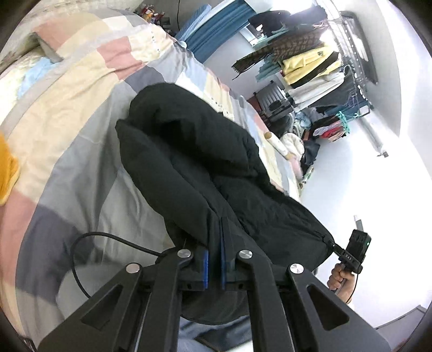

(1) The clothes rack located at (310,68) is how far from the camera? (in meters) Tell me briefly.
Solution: 1.09 m from the camera.
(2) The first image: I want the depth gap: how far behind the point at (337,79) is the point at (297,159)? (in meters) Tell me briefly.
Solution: Around 0.93 m, I think.
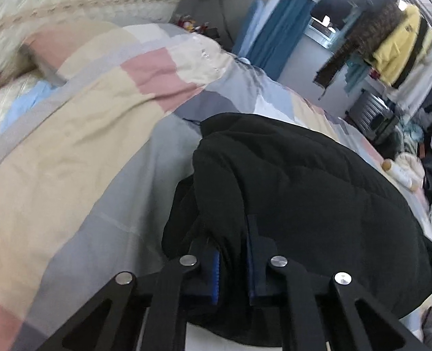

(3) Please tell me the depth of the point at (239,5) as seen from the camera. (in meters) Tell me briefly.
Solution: I'd say 1.05 m.
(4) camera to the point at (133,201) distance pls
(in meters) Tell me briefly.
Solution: Roughly 0.25 m.
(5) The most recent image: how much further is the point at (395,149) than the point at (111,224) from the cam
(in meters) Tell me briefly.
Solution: Close to 1.34 m.
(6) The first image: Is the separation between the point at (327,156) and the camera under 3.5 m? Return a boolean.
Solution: True
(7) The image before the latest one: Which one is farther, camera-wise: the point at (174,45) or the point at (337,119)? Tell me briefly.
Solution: The more distant is the point at (337,119).
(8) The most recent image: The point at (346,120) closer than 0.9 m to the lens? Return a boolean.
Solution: False
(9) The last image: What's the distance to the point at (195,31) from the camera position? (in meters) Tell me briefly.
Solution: About 1.06 m from the camera.
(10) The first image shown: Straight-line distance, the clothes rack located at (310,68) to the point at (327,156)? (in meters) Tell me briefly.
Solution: I get 1.44 m.
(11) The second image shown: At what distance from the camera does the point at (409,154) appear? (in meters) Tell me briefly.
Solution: 1.44 m, roughly.
